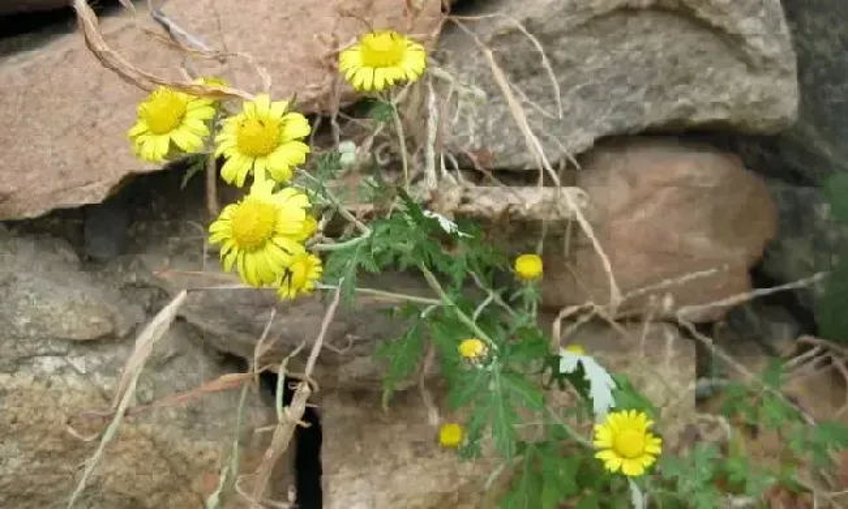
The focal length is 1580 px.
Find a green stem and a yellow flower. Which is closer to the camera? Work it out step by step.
Green stem: at (454, 306), depth: about 66.7 cm
Yellow flower: at (261, 232), depth: about 57.3 cm
Comparison: 57.3 < 66.7
Closer to the camera: yellow flower
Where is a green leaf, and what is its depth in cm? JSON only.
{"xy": [401, 358], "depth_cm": 66.6}
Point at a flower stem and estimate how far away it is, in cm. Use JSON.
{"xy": [389, 295], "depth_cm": 67.6}
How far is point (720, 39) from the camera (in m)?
0.772
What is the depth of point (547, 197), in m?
0.734
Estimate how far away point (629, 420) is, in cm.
66.5
